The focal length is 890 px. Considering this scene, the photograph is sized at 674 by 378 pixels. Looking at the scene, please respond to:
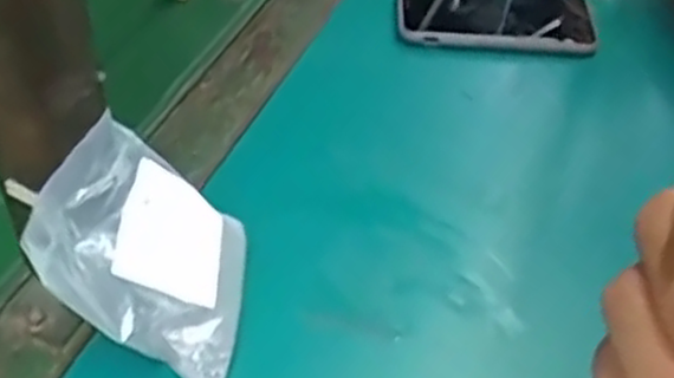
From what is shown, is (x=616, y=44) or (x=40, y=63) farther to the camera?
(x=616, y=44)

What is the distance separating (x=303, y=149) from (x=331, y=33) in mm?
128

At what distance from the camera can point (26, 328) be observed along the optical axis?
1.460 ft

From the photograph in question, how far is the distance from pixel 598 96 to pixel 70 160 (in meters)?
0.378

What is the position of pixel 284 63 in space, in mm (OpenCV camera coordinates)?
(-37, -88, 618)

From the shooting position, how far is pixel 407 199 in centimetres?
53.5

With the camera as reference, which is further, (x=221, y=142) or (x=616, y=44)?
(x=616, y=44)

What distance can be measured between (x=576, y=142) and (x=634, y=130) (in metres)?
0.045

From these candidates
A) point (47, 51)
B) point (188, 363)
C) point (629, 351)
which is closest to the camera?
point (629, 351)

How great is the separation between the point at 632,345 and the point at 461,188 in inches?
13.74

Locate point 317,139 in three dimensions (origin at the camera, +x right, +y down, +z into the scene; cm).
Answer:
(-1.2, -3.1, 56.6)

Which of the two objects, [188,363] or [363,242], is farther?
[363,242]

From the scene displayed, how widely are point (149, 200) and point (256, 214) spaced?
9.3 centimetres

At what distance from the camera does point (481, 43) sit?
624 millimetres

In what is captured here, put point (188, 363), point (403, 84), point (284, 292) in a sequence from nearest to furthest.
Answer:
point (188, 363) → point (284, 292) → point (403, 84)

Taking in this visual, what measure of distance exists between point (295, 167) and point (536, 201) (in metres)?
0.152

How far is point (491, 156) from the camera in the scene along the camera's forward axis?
0.571 m

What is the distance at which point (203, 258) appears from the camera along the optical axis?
0.428 metres

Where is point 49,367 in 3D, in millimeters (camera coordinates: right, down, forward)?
(-140, 87, 430)

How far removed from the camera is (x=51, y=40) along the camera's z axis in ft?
1.158

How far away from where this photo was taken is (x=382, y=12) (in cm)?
66.1

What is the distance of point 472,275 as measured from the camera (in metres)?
0.493

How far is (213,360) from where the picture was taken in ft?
1.387
